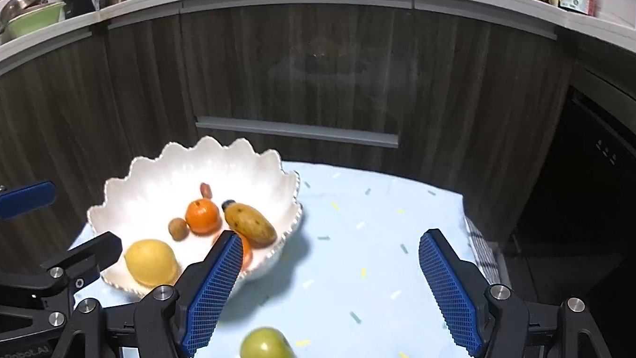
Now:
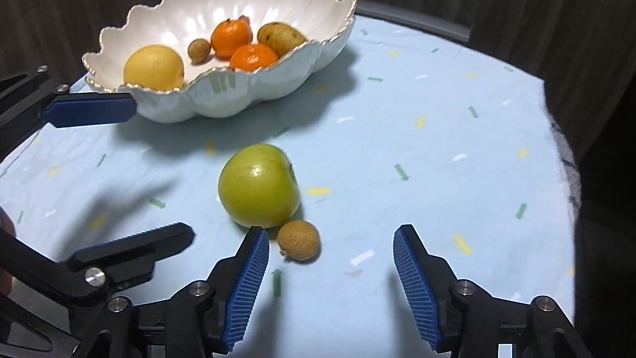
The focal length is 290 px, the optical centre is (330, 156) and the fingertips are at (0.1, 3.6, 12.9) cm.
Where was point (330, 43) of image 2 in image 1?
[288, 236]
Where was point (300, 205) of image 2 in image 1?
out of view
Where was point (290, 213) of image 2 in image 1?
out of view
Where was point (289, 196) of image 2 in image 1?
out of view
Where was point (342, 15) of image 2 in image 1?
[289, 188]
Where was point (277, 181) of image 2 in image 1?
[279, 352]
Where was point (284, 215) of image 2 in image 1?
out of view
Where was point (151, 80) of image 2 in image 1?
[154, 274]
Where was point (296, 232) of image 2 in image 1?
out of view
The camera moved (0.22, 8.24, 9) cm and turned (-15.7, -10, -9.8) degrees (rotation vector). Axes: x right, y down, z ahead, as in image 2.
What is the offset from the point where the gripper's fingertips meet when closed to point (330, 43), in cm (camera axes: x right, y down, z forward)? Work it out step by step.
Match in image 1: (288, 236)
Lens distortion: too large to triangulate
Depth by eye ≈ 21.3 cm
Right of the camera ≈ 0.0 cm
Down from the camera ≈ -8.7 cm
From the fingertips = (right, down, depth) − fingertips = (0.0, -8.7, 21.3) − (0.1, 3.6, 12.9) = (-0.1, -12.3, 8.4) cm
Would closing now pinch that exact spot? no
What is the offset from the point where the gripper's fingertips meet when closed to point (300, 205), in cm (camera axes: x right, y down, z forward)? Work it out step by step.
Match in image 1: out of view, so can't triangulate
Depth by eye ≈ 18.1 cm
Right of the camera = (x − centre x) × depth / focal length = (300 − 330) × 18.1 / 290 = -1.9 cm
Down from the camera = (y − centre y) × depth / focal length = (205 − 156) × 18.1 / 290 = 3.1 cm
From the fingertips = (right, down, depth) − fingertips = (-1.9, 3.1, 18.1) − (0.1, 3.6, 12.9) = (-2.0, -0.5, 5.2) cm
Would closing now pinch that exact spot? no
